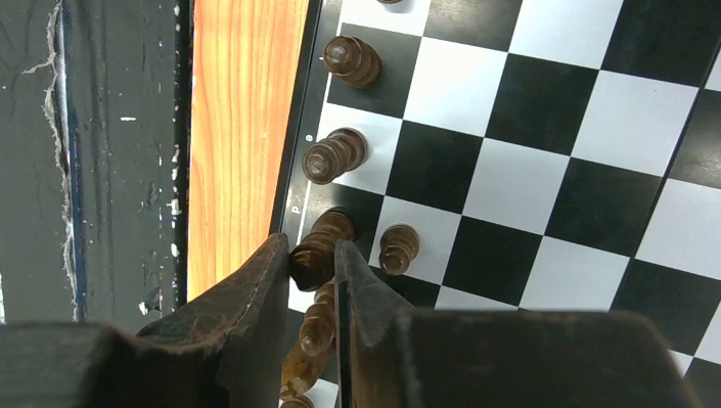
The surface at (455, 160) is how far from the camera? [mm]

Roughly 174 millimetres.

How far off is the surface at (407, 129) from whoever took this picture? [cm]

Its depth is about 17.5 centimetres.

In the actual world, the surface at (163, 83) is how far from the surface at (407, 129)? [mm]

Close to 122 millimetres.

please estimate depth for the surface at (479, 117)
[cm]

Estimated at 16.9 centimetres.

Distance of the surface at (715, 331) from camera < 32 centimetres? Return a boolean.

true

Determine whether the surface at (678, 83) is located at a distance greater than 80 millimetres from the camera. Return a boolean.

true

